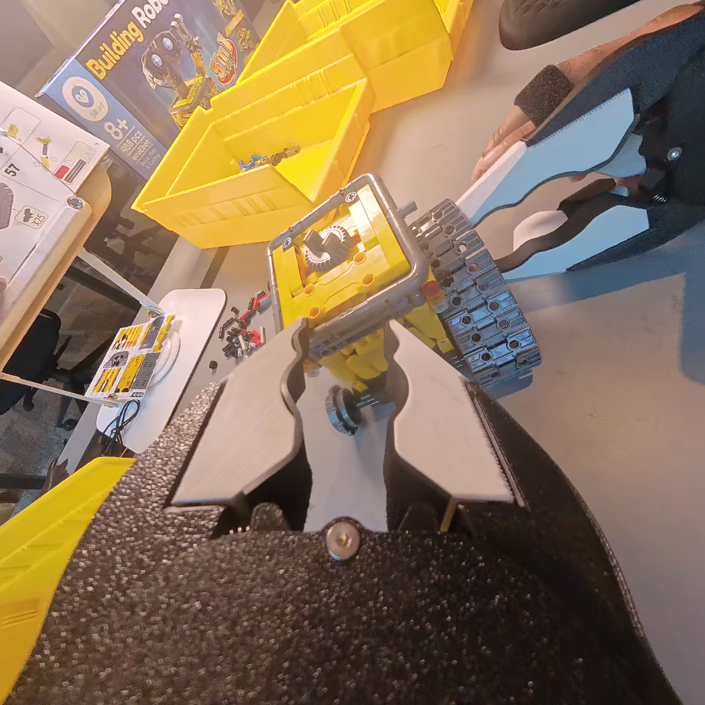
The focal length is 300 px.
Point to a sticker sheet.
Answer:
(132, 354)

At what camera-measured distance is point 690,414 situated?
156 mm

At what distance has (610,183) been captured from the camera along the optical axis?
179 millimetres

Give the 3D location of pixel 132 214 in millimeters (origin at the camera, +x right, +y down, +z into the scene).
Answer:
(-1679, -1046, 2261)

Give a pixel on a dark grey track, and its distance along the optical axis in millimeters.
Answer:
(484,301), 170 millimeters

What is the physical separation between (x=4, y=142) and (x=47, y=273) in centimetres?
12.8

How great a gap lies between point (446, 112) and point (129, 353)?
54.8cm

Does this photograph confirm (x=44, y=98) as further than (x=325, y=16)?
No

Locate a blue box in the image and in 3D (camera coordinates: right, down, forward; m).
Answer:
(151,75), at (-0.296, -0.406, 0.435)

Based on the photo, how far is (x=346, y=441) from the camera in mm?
238

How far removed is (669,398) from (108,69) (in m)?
0.695

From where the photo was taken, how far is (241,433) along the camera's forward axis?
77mm

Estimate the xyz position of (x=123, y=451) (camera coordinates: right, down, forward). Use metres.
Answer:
(-0.281, 0.122, 0.362)

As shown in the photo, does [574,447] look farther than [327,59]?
No

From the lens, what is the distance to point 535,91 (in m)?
0.157

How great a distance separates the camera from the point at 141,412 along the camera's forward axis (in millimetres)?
376

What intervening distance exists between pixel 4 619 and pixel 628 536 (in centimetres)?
53.8

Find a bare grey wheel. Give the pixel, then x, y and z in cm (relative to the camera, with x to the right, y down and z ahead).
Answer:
(342, 414), at (-0.7, 4.4, 21.1)

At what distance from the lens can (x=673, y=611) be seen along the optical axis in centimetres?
13.3

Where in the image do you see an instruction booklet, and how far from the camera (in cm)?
(28,170), 27.9 cm

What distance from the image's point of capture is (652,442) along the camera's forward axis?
15.8 centimetres

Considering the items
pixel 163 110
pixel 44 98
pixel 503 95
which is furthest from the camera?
pixel 163 110

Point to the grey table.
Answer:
(572, 420)
